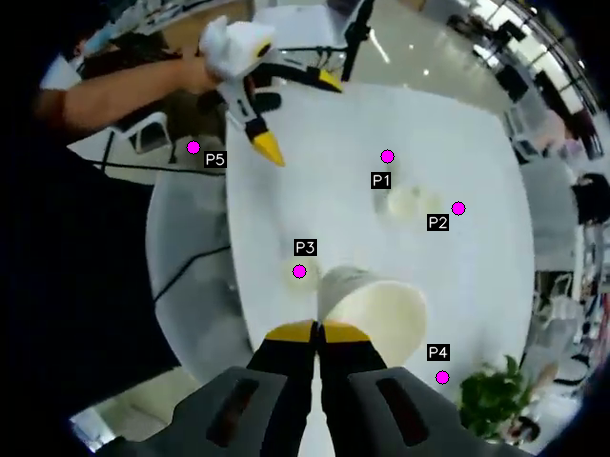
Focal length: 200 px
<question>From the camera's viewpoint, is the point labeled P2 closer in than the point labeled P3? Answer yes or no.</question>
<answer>No.</answer>
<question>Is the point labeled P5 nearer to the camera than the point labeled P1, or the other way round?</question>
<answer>Going with the point labeled P1.</answer>
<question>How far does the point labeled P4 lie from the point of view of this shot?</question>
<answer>0.423 m or so.</answer>
